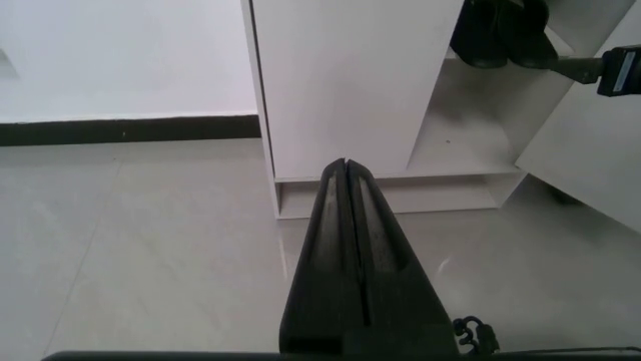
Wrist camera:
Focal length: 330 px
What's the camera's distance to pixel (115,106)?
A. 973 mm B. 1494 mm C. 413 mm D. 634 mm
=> D. 634 mm
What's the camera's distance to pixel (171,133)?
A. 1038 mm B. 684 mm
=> B. 684 mm
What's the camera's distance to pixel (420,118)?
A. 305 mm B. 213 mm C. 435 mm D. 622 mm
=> C. 435 mm
